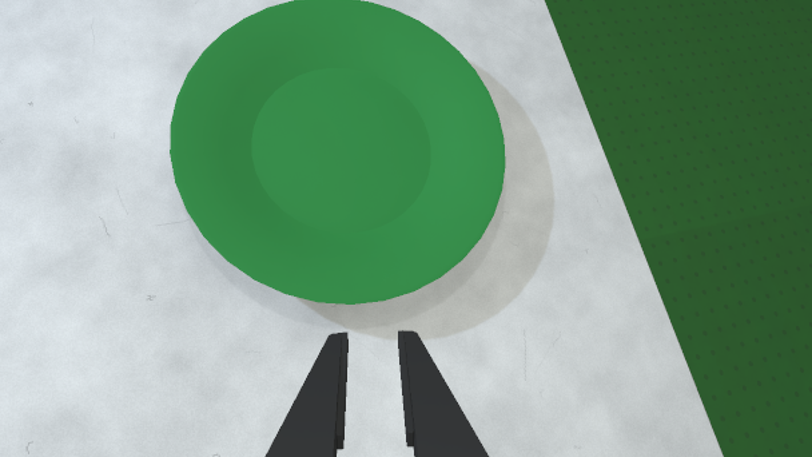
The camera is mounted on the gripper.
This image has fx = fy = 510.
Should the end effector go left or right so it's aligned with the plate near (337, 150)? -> The plate near (337, 150)? left.
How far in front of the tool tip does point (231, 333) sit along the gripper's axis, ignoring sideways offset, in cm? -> 11.3 cm or so.
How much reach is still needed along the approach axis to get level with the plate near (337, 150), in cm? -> Roughly 18.8 cm ahead of the tips.
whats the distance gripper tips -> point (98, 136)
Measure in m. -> It's 0.234 m.
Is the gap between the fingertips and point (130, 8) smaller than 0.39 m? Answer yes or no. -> Yes
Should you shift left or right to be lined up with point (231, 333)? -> Should be left.
